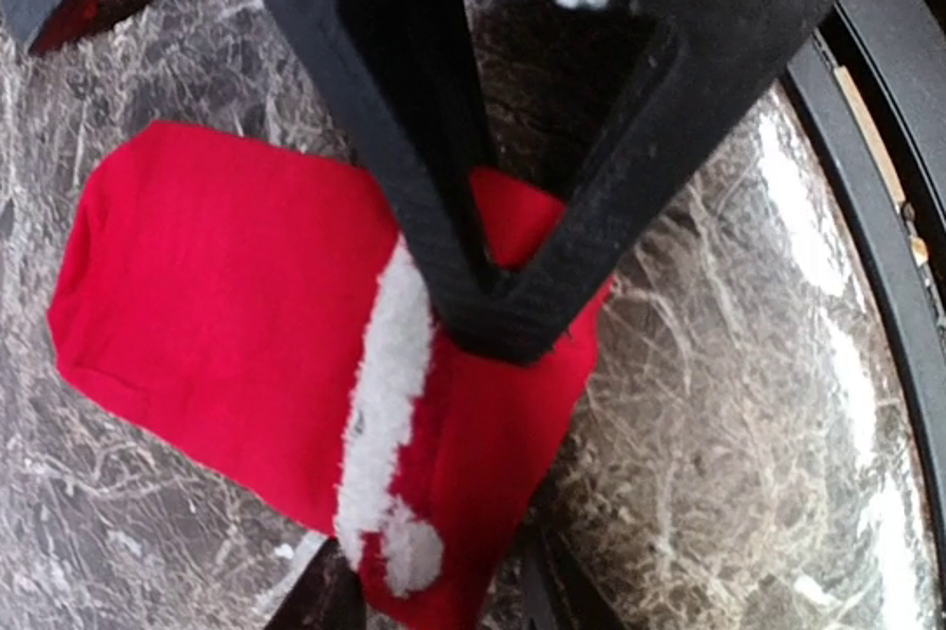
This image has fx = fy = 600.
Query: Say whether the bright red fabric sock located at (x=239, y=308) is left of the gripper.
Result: yes
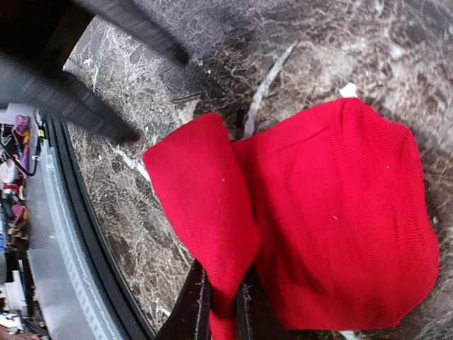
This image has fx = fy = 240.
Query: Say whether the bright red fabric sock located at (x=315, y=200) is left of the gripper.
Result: no
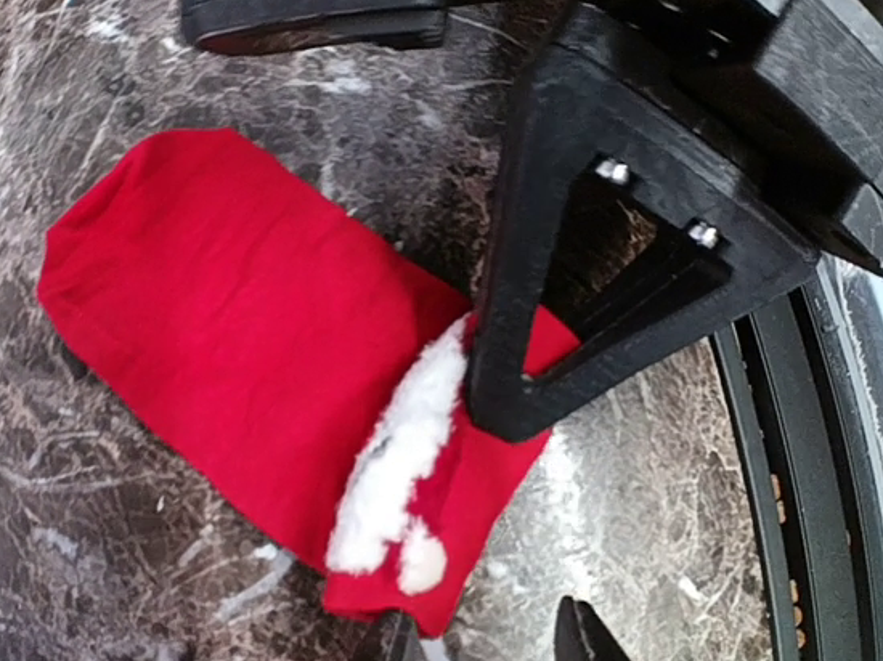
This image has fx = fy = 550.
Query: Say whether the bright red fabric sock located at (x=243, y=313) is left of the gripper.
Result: yes
